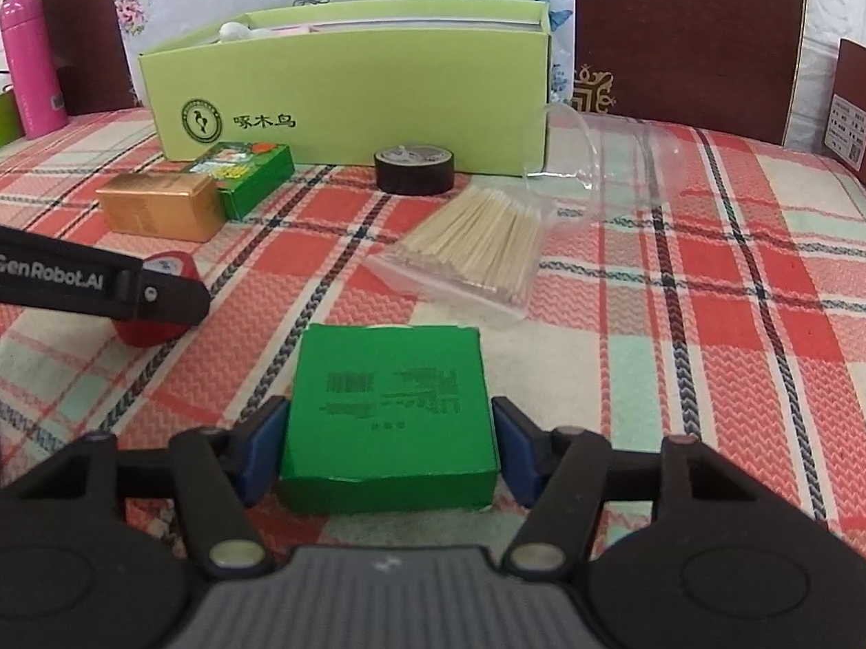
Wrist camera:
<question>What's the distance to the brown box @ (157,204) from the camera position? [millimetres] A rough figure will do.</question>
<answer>about 260 millimetres</answer>
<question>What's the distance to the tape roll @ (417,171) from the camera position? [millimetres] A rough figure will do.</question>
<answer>about 279 millimetres</answer>
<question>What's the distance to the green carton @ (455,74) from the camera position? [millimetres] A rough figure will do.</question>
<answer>about 266 millimetres</answer>
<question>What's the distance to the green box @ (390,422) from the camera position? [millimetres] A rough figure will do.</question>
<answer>about 128 millimetres</answer>
